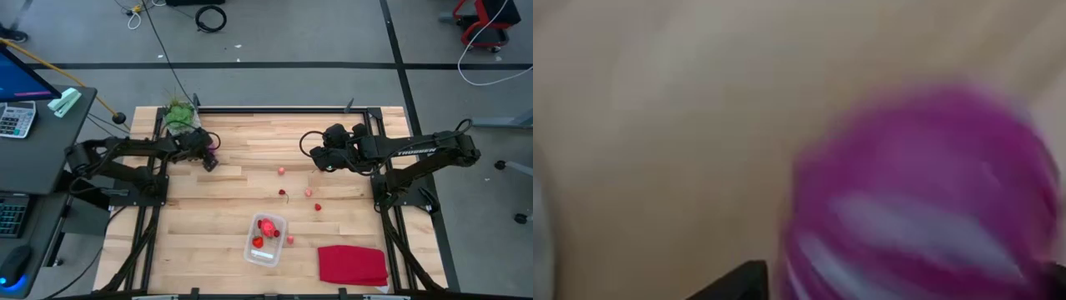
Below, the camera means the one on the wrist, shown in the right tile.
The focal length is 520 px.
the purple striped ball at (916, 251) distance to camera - 9 cm
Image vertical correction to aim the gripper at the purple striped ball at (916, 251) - Up
